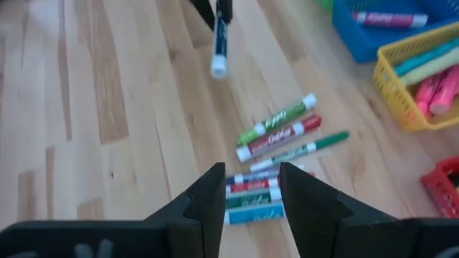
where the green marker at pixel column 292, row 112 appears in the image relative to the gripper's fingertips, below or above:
above
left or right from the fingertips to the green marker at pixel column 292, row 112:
right
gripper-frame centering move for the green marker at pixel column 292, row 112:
7.2 cm to the right; 3.2 cm down
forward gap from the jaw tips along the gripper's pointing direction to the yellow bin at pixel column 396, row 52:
21.7 cm
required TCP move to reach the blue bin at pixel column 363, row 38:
16.0 cm to the right; 6.2 cm up; 22.3 cm forward
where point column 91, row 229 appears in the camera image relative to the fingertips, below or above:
below
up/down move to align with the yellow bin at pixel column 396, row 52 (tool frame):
4.5 cm up
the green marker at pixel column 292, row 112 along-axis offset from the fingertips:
20.7 cm
